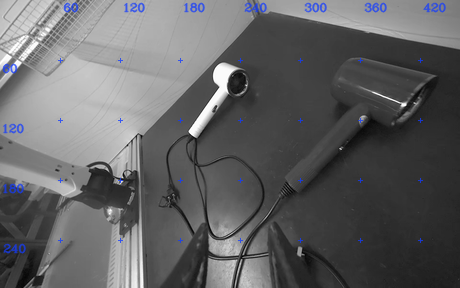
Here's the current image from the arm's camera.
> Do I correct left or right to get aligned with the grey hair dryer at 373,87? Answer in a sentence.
Compared with the jaws, the grey hair dryer at 373,87 is off to the right.
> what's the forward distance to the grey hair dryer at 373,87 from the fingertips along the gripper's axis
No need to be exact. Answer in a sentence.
Depth-wise, along the approach, the grey hair dryer at 373,87 lies in front of the fingers by 0.19m.
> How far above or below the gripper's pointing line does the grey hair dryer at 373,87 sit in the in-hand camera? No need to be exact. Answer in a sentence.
Relative to where the jaws point in the wrist view, the grey hair dryer at 373,87 is 0.04m up.
